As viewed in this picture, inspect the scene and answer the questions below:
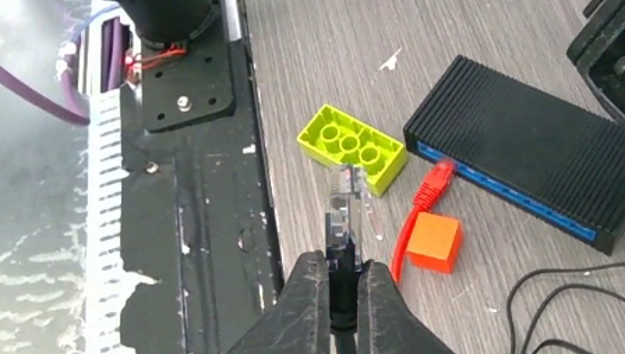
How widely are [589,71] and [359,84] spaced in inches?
10.64

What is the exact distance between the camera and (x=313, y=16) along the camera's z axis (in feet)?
1.55

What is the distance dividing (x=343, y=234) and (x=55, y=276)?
348mm

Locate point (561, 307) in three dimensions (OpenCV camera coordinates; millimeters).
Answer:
(138, 72, 320)

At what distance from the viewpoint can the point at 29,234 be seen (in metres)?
0.44

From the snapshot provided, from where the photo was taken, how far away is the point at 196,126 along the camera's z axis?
44.8 cm

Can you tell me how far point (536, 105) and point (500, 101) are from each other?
2.2cm

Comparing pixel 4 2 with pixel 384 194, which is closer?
pixel 384 194

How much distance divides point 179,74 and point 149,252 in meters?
0.14

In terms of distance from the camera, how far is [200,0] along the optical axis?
1.522 ft

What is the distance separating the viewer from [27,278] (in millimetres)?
425

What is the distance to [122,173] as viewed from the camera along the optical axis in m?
0.45

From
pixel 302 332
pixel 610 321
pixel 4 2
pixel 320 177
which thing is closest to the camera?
pixel 302 332

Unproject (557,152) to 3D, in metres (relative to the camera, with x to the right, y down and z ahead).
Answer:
(0.140, -0.014, 0.335)

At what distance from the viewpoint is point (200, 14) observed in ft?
1.53

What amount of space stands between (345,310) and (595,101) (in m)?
0.33

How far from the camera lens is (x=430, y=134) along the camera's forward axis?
0.36 meters

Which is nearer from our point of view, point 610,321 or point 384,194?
point 610,321

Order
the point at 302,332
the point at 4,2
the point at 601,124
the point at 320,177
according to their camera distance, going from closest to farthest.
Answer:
the point at 302,332, the point at 601,124, the point at 320,177, the point at 4,2

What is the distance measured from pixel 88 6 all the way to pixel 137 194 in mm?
209

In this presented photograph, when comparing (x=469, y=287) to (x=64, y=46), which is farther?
(x=64, y=46)

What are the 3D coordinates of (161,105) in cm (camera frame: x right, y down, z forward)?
(-11.0, -5.3, 45.7)

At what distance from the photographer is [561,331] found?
31.4 centimetres
